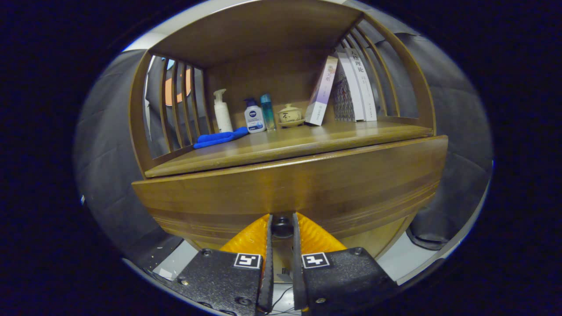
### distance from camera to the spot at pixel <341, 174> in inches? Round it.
Close to 5 inches.

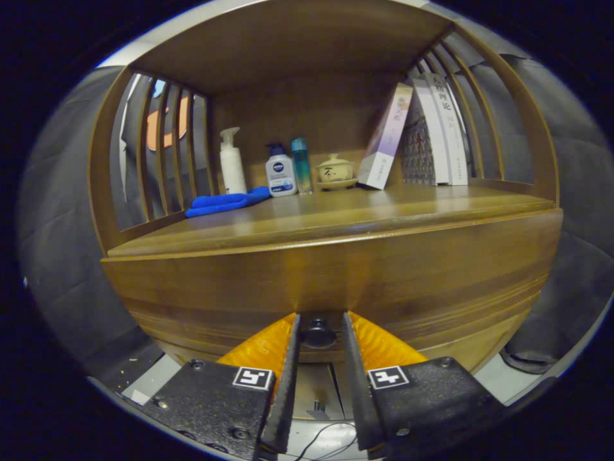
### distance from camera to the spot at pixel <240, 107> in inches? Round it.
Close to 17 inches.

